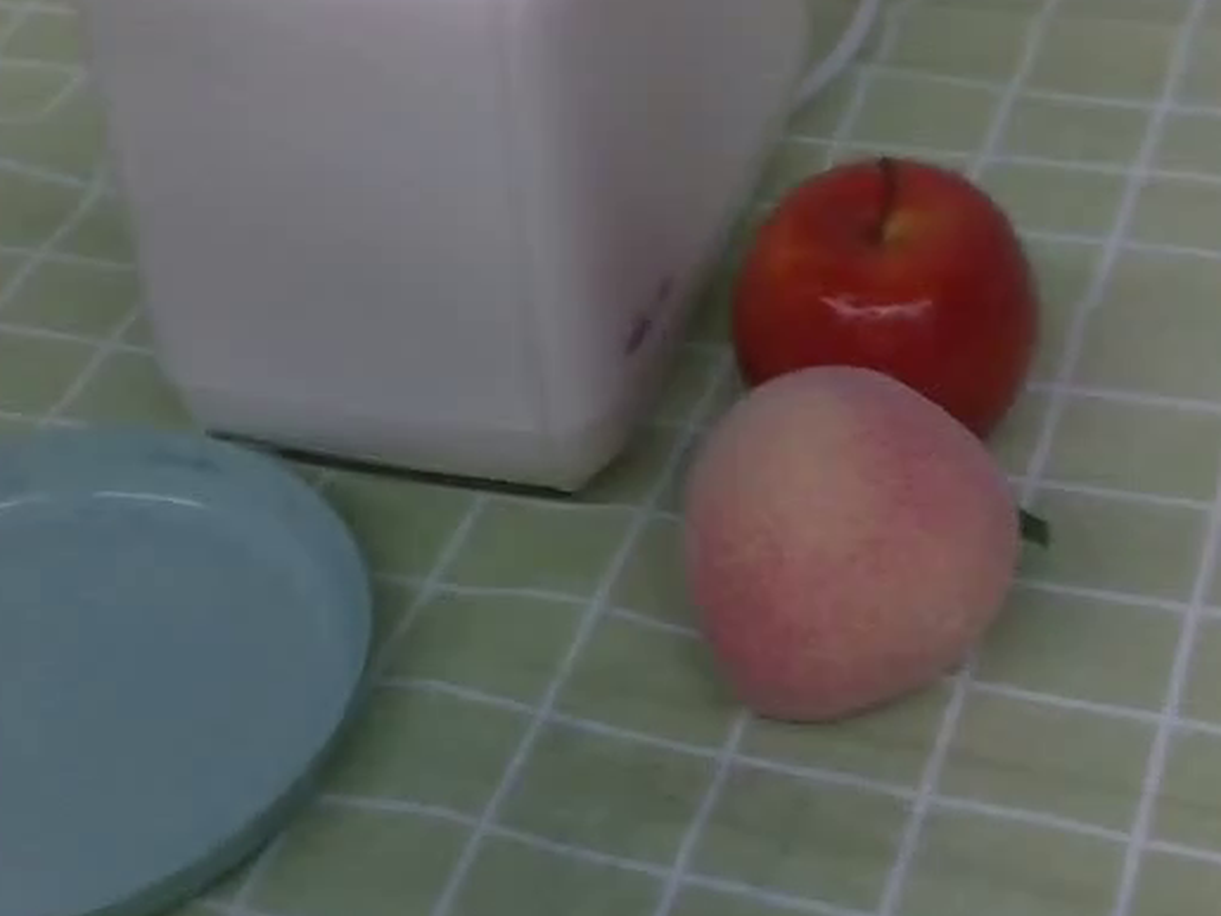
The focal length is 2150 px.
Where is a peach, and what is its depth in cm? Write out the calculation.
Pixel: (852, 504)
Opposite edges: (785, 375), (907, 694)
Size in pixels = √((907 − 785)² + (694 − 375)²) = 342 px
Real size ≈ 8.0 cm
Depth = focal length × real size ÷ size in pixels = 2150 × 8.0 ÷ 342 = 50.3 cm
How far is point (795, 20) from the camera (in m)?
0.660
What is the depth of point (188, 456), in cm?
61.0
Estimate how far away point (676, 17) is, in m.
0.554
